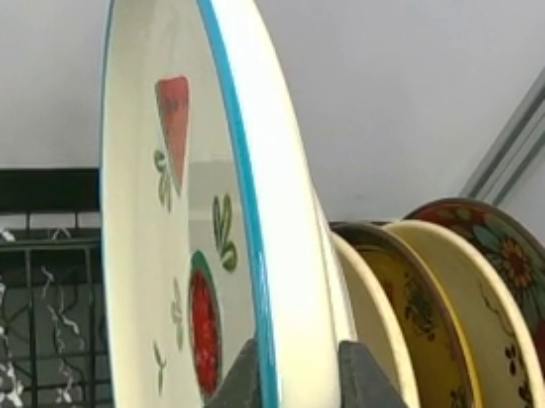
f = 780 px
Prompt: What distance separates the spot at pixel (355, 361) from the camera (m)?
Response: The spot at pixel (355, 361) is at a depth of 0.120 m.

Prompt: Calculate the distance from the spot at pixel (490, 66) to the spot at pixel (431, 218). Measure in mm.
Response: Taking depth into account, the spot at pixel (490, 66) and the spot at pixel (431, 218) are 314 mm apart.

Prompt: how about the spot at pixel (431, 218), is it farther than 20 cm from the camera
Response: Yes.

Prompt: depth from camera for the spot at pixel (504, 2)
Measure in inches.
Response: Along the camera's viewing axis, the spot at pixel (504, 2) is 20.6 in out.

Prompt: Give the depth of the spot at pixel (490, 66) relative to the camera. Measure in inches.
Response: The spot at pixel (490, 66) has a depth from the camera of 22.5 in.

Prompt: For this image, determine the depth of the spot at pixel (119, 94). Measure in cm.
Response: The distance from the camera to the spot at pixel (119, 94) is 26.4 cm.

